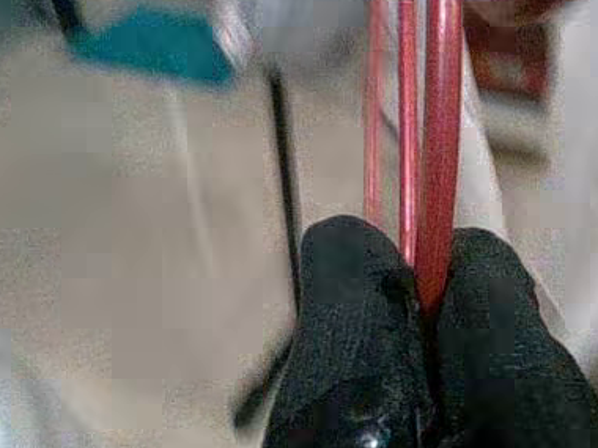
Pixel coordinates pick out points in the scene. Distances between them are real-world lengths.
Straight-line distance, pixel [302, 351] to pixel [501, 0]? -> 40mm.
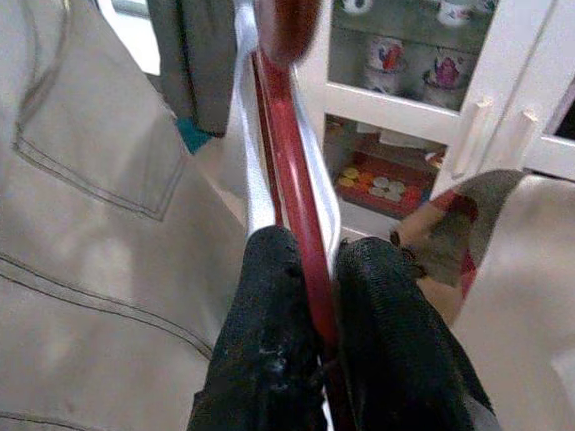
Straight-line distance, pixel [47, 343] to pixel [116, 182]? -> 101mm.
